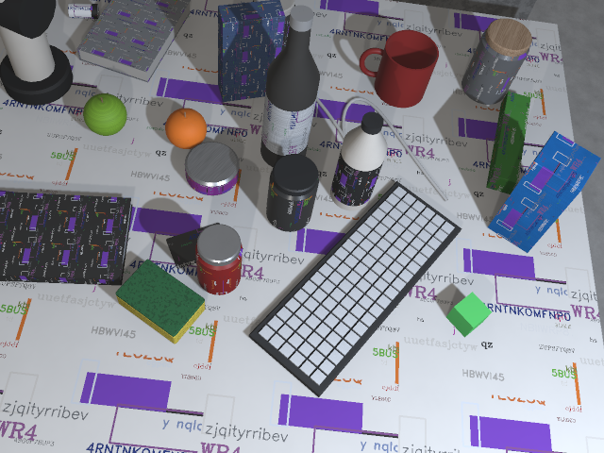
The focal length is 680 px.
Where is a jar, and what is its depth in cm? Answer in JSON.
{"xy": [292, 192], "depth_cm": 95.7}
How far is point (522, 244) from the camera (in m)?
1.07
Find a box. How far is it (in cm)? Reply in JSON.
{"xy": [509, 143], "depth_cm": 114.1}
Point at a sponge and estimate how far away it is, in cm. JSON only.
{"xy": [160, 301], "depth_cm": 93.9}
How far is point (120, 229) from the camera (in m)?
1.00
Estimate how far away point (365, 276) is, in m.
1.01
